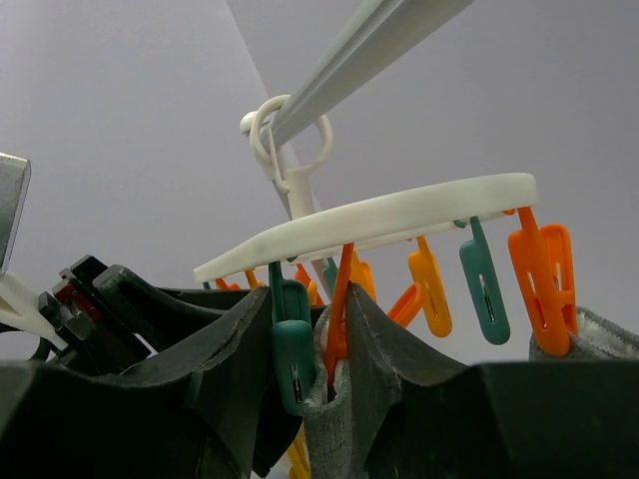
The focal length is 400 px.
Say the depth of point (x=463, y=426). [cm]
3.5 centimetres
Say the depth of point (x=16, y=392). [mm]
33 millimetres
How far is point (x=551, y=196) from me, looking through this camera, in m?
0.430 metres
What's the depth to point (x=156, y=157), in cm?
61.2 centimetres
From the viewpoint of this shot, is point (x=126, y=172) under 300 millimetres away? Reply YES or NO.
NO
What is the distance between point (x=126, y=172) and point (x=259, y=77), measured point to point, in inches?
11.3 inches
